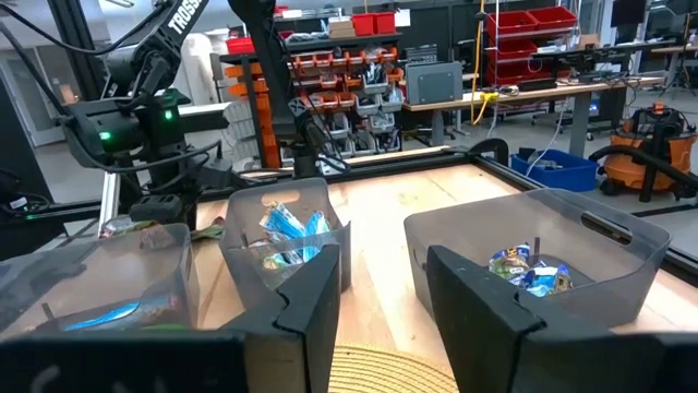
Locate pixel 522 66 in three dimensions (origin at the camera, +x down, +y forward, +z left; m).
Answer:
(-1.320, 3.504, -1.720)

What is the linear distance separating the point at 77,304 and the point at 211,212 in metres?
0.288

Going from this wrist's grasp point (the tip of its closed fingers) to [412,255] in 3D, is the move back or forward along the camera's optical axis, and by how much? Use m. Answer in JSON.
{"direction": "forward", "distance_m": 0.255}

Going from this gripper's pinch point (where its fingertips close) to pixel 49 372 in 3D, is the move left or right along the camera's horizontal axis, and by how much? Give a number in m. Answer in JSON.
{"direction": "left", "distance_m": 0.041}

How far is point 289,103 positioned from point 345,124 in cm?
180.9

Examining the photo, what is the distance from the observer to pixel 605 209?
0.346 metres

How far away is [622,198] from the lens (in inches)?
95.07

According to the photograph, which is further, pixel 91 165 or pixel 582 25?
pixel 582 25

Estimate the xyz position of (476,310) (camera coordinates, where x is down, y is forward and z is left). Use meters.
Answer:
(0.023, 0.072, -0.026)

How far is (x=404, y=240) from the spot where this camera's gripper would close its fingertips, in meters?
0.392

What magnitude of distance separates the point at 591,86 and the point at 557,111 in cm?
149.6

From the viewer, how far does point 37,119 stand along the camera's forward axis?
12.662ft

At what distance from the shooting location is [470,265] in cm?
8.6

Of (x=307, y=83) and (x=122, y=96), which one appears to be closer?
(x=122, y=96)

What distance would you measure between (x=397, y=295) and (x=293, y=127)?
413mm

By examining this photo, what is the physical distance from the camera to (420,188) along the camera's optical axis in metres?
0.678

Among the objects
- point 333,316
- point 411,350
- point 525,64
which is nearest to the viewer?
point 333,316

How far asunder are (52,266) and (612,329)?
574 millimetres

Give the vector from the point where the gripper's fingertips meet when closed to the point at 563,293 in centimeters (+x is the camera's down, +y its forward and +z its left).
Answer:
(5.5, 16.2, -15.4)

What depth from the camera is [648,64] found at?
12.349 ft

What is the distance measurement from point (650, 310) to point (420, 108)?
2081 millimetres

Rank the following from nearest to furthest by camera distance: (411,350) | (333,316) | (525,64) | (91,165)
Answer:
(333,316) < (411,350) < (91,165) < (525,64)

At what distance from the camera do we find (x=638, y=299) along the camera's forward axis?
29.7cm

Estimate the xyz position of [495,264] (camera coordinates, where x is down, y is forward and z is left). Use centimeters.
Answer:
(6.8, 36.4, -15.0)

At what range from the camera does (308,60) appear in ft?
7.213

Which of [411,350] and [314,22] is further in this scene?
[314,22]

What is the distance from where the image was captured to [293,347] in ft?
0.178
